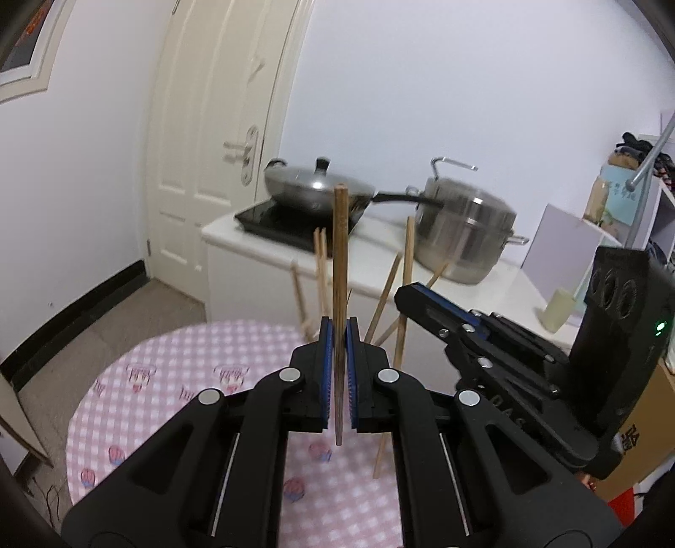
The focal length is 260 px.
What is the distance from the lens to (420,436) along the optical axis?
2.02 inches

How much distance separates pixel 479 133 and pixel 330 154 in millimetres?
550

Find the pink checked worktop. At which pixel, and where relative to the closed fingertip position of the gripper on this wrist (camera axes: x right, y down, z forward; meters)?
(176,379), offset (-0.237, 0.140, 0.167)

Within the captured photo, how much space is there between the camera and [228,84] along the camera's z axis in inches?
33.83

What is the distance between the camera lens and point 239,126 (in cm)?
93.1

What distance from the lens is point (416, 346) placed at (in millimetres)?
554

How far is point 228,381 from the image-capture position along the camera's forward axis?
328 mm

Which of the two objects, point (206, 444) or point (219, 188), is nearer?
point (206, 444)

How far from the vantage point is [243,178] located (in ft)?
3.34

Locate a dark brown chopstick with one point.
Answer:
[340,269]

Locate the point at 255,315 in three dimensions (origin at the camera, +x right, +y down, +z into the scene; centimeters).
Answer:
(-21.7, 14.3, 63.7)

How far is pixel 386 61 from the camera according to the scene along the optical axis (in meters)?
0.71

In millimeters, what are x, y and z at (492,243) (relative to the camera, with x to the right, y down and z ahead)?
(377, -40, 565)

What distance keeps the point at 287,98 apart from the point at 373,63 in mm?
349

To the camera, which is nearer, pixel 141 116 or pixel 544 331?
pixel 544 331

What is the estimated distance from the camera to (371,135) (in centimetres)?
84.2

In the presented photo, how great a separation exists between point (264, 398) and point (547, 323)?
28.73 inches

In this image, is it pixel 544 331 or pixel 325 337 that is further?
pixel 544 331

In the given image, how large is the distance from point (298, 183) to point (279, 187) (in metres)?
0.06
